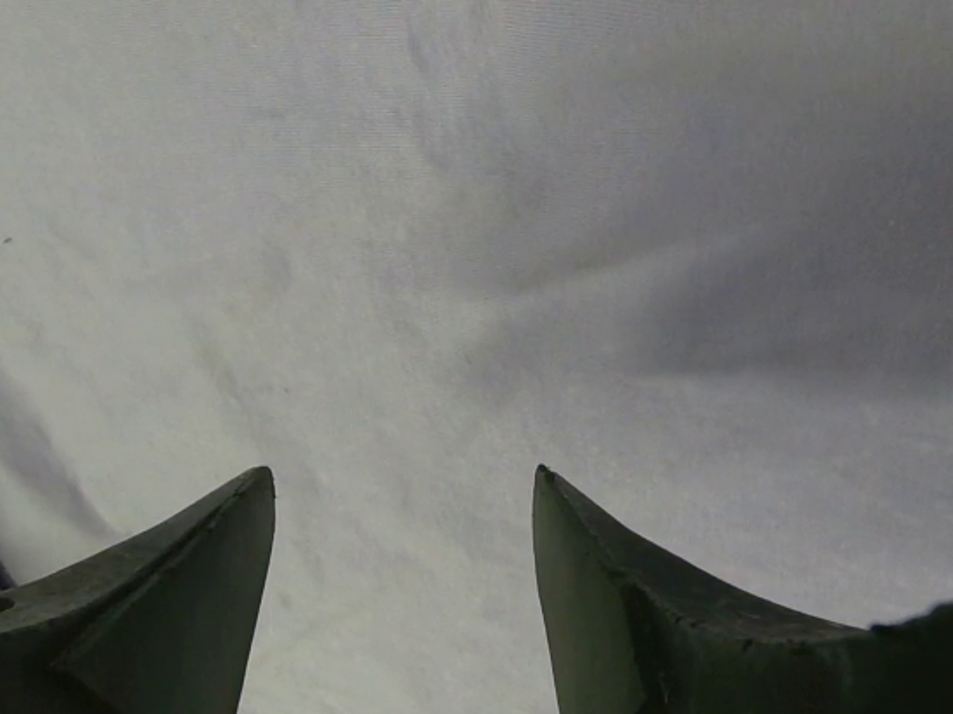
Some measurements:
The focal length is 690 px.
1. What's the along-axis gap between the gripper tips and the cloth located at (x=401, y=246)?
6 cm
